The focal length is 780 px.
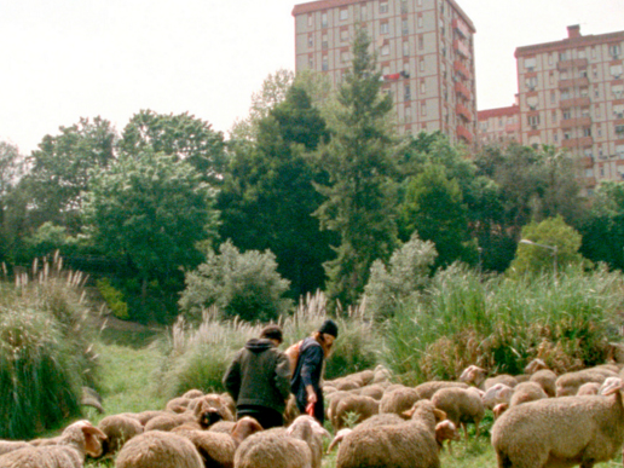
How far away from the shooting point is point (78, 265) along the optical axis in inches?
1659

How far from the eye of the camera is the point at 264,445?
5.55 m

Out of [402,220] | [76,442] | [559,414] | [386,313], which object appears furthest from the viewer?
[402,220]

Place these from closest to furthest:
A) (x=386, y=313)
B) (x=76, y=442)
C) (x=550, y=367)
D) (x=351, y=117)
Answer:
(x=76, y=442) < (x=550, y=367) < (x=386, y=313) < (x=351, y=117)

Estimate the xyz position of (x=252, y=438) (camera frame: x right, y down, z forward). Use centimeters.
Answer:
(-44, 150, 567)

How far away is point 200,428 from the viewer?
7907 millimetres

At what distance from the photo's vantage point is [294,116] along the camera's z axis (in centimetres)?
4504

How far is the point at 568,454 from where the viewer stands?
19.4 ft

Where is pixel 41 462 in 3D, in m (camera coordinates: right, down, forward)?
(-1.96, 1.66, 5.49)

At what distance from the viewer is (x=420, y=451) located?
614 centimetres

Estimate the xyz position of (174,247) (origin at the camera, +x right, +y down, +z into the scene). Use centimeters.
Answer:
(-698, 67, 3907)

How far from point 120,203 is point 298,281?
1112 centimetres

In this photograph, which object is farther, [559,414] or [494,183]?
[494,183]

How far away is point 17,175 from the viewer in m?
46.3

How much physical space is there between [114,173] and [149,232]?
15.9 feet

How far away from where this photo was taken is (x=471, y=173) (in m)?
55.8

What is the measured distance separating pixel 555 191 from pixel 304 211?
2141cm

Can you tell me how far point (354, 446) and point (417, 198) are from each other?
43198 millimetres

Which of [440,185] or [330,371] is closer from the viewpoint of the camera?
[330,371]

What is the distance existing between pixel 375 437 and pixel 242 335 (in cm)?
1160

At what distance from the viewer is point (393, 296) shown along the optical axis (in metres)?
22.6

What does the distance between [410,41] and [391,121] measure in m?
32.8

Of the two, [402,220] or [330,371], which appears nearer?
[330,371]
